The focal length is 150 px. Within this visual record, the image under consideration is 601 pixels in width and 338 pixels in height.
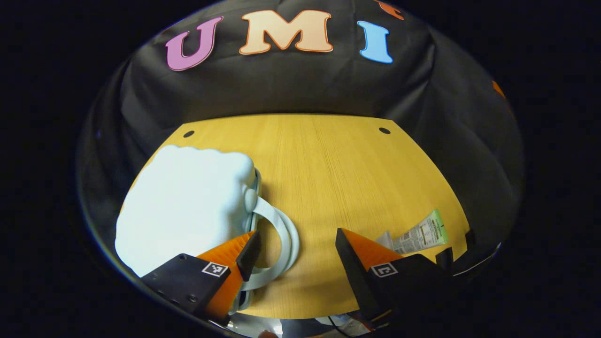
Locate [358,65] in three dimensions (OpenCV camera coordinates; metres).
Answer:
(0.233, -0.481, 0.415)

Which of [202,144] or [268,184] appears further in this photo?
[202,144]

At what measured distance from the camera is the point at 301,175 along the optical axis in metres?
0.35

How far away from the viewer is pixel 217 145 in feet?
1.44

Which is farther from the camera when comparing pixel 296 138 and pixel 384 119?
pixel 384 119

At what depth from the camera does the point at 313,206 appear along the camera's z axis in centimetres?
29.1

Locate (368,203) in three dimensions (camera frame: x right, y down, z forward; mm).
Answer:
(148, 79, 295)

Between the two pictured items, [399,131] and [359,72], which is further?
[399,131]

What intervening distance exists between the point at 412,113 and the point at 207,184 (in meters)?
0.92

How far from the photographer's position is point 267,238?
236 millimetres

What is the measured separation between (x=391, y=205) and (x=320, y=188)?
0.566ft

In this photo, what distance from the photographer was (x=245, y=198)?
0.19 meters

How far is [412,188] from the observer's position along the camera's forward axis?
325 millimetres

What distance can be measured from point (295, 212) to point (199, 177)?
18.5cm

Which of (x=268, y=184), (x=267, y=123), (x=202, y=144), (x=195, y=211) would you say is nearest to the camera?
(x=195, y=211)

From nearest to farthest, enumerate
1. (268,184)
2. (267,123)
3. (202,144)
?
(268,184) → (202,144) → (267,123)

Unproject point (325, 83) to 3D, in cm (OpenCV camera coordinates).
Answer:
(10.1, -39.9, 49.4)

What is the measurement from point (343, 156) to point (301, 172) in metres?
0.14

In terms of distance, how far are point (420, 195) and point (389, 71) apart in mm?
586

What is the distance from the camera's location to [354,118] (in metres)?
0.61

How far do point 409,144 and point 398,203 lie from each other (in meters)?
0.35

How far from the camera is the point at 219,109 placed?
0.54 meters

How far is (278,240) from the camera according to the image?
0.770 ft
